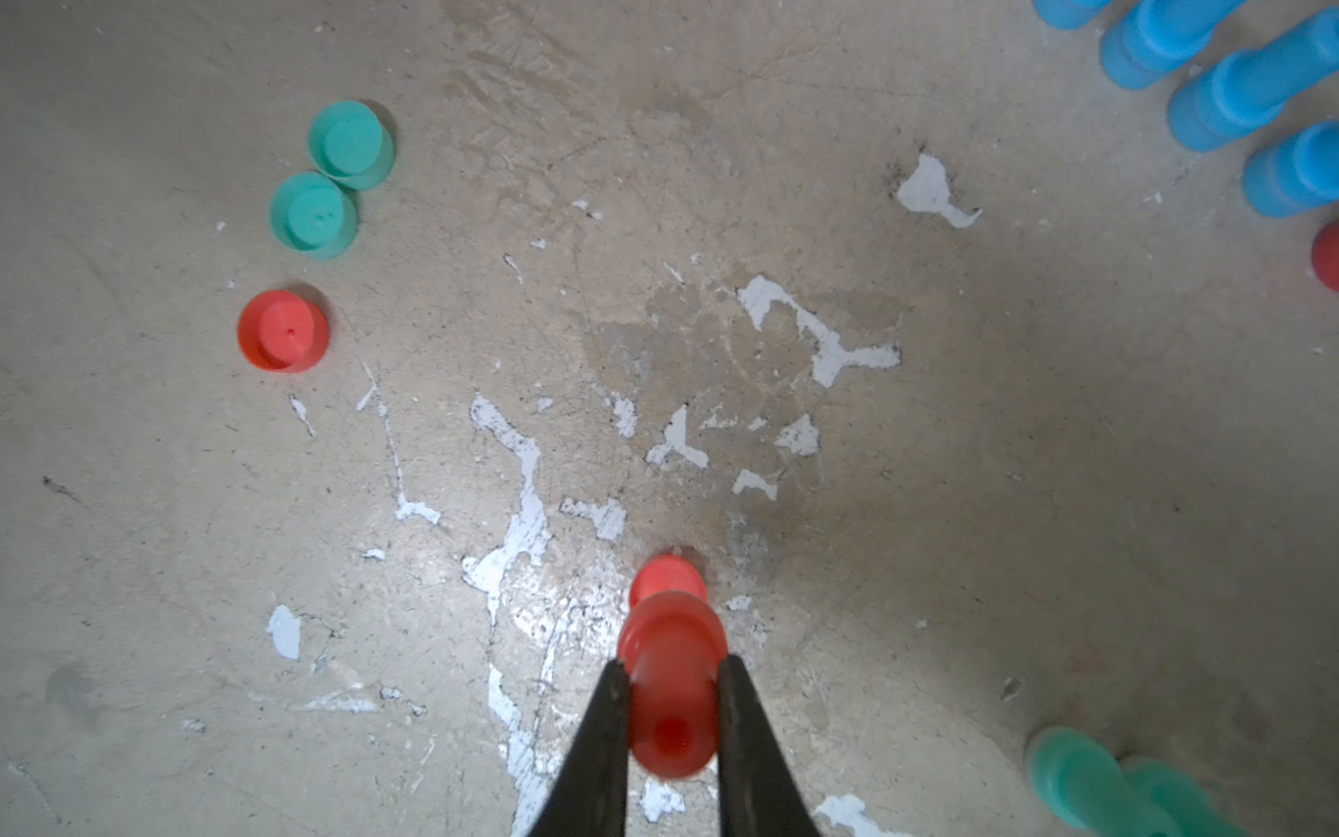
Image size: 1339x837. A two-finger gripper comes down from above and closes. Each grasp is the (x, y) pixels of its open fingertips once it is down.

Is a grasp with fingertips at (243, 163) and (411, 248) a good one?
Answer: Yes

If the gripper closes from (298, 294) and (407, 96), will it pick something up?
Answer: No

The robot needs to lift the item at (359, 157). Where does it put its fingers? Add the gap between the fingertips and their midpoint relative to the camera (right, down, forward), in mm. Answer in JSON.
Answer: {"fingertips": [[278, 152], [398, 219]], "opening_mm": 48, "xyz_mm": [-117, -77, 168]}

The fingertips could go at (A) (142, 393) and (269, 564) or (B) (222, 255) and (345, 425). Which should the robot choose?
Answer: B

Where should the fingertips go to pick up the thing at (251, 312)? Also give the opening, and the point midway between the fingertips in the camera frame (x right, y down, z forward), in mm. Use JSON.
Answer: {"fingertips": [[234, 242], [351, 425]], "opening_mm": 74, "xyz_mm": [-132, -28, 166]}

